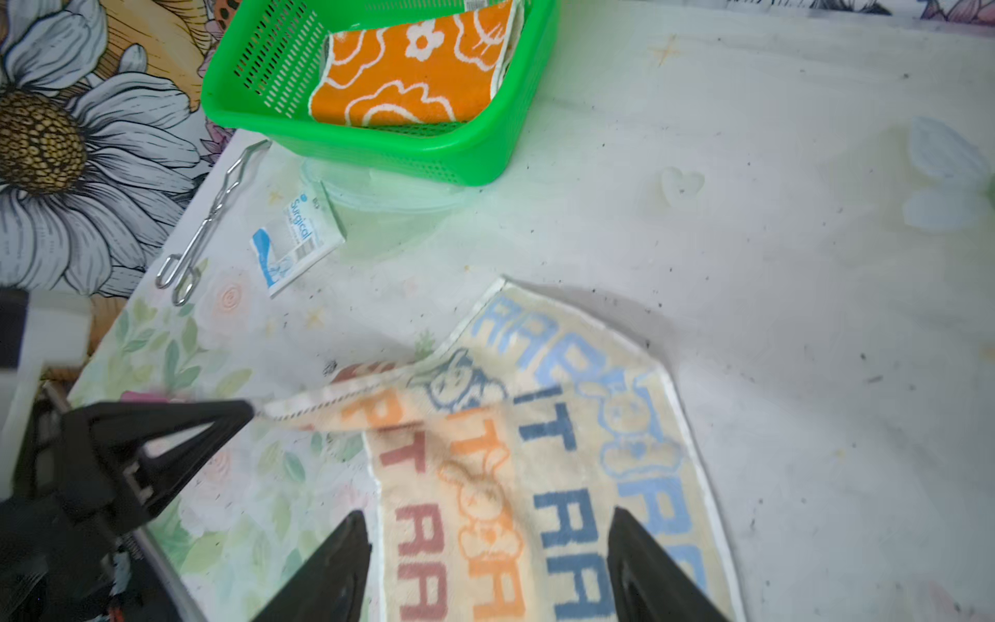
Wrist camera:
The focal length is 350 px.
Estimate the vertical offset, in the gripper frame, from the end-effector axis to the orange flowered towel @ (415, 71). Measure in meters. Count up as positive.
0.153
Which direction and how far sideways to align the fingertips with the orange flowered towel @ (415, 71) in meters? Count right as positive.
-0.076
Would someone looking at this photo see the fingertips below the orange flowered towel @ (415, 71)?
yes
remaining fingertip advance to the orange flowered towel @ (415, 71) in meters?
0.407
